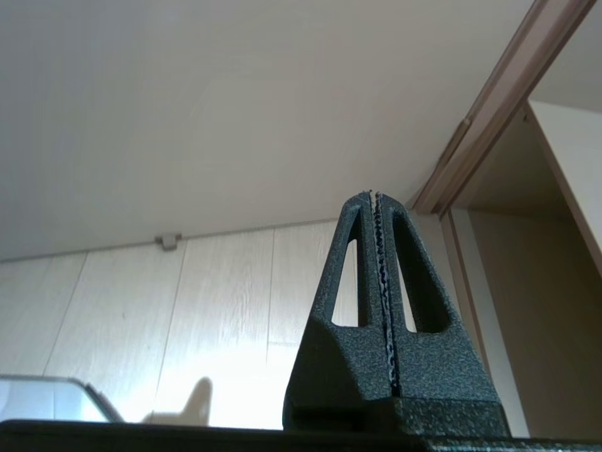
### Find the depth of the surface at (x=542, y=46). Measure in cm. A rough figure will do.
62

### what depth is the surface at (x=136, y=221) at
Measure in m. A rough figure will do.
0.84

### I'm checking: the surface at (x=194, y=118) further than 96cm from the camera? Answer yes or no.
No.

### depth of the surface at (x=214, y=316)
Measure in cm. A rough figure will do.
82

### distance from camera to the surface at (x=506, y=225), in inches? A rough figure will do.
39

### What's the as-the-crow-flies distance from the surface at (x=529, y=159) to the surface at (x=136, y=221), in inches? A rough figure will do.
33

